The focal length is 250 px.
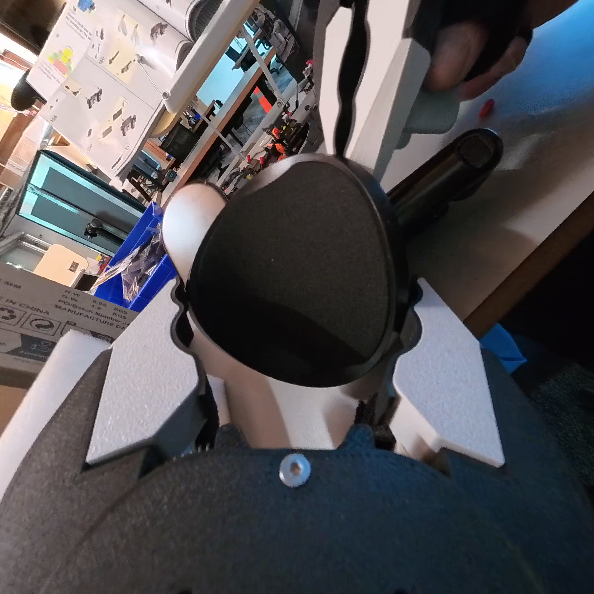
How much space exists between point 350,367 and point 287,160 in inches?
4.06

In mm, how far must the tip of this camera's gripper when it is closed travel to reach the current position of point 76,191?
821

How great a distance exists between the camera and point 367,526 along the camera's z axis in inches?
1.66

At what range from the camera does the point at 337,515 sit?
0.142 feet

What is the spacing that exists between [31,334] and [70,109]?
477mm

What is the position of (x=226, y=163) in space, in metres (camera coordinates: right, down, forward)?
(-1.137, -2.156, 4.024)

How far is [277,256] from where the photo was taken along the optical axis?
0.390 ft

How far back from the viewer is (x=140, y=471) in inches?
2.07

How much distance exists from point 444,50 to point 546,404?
83.5 centimetres

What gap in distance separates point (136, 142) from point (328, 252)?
0.493m

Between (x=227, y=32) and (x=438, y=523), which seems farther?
(x=227, y=32)

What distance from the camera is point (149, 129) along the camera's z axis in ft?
1.388

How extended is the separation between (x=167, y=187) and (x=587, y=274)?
2385mm

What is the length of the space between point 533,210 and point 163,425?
0.185 metres

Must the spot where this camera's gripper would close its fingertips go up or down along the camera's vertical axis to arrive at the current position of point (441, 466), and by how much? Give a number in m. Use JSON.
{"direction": "down", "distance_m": 0.053}

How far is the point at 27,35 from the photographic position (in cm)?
388.1

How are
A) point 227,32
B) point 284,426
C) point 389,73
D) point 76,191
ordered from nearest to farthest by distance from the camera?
1. point 389,73
2. point 284,426
3. point 227,32
4. point 76,191

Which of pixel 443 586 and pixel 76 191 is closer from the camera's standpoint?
pixel 443 586

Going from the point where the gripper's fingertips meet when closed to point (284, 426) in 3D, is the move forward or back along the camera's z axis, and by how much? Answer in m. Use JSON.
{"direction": "forward", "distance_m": 0.019}

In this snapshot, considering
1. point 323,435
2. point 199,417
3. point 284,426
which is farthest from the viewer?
point 284,426

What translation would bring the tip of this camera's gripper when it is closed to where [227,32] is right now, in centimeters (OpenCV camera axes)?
(-10.8, -39.7, 23.7)

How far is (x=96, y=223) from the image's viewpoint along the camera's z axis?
28.24 inches

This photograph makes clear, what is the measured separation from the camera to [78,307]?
25.7 centimetres

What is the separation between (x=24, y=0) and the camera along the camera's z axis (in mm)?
3740

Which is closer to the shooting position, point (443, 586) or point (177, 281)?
point (443, 586)

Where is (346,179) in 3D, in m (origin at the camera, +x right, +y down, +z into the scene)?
(0.020, -0.047, 0.100)

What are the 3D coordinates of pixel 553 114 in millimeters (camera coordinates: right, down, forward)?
(149, -106, 145)
